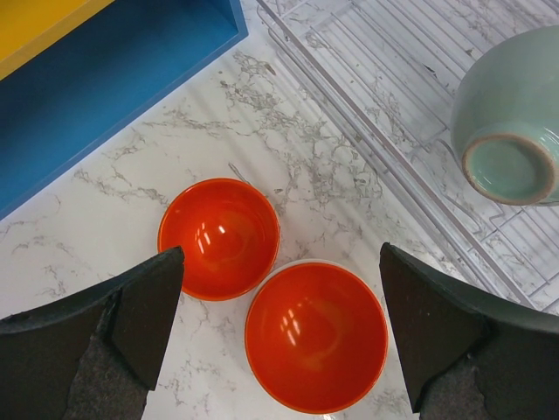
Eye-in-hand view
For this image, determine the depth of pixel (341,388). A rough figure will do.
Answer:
26cm
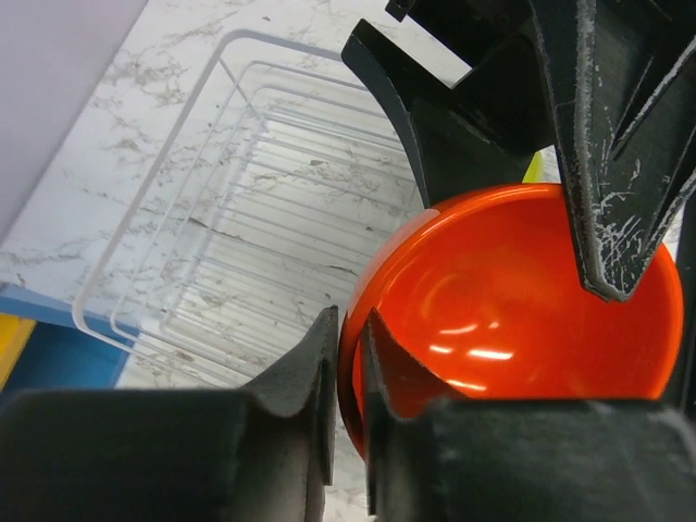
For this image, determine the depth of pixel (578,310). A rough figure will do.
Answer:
16cm
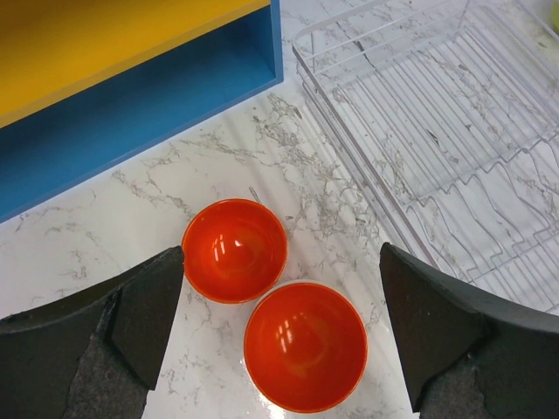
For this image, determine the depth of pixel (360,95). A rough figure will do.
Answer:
48cm
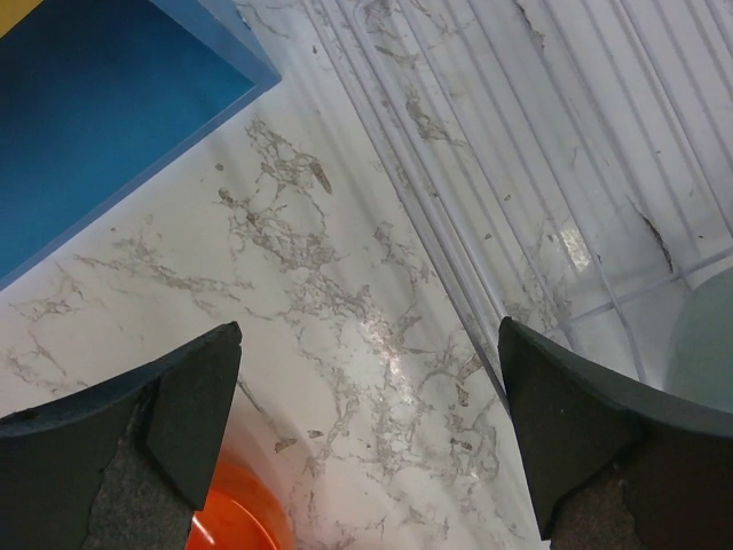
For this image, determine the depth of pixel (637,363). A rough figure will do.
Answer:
24cm
